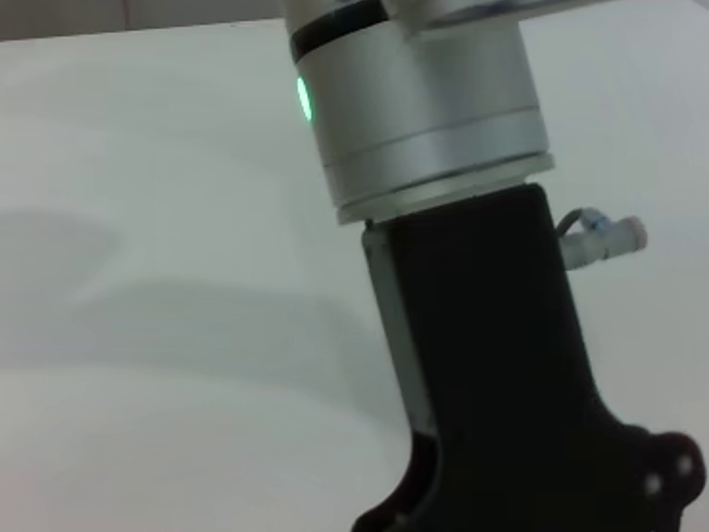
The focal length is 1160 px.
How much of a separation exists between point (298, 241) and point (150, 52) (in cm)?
23.1

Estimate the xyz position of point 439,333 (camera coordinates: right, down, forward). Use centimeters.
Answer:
(1.8, 1.5, 25.3)

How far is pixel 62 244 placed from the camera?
21.12 inches

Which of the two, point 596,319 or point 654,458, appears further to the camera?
point 596,319

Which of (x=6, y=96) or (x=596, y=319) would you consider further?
(x=6, y=96)

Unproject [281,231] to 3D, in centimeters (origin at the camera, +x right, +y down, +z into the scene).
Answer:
(-3.4, -1.6, 54.7)

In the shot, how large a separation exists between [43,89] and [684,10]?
43.0cm

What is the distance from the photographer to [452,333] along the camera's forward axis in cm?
25.4

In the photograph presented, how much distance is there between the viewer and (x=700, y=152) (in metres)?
0.623

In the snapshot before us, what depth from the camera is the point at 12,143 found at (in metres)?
0.616

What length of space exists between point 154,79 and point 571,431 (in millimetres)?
478

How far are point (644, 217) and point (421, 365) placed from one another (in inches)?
13.37

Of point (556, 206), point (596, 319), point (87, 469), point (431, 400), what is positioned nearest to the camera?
point (431, 400)

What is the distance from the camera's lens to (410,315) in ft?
0.831

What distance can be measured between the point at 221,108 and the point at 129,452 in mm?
277

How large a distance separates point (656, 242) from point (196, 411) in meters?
0.237

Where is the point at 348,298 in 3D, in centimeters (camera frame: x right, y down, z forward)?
(-0.3, 1.4, 50.5)

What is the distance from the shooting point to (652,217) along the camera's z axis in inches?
22.27

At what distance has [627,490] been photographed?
10.18 inches

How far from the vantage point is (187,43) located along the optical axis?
2.371 ft

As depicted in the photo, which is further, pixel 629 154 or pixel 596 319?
pixel 629 154

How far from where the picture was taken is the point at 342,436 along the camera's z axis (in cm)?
43.3

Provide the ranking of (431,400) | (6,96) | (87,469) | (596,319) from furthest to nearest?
(6,96) → (596,319) → (87,469) → (431,400)
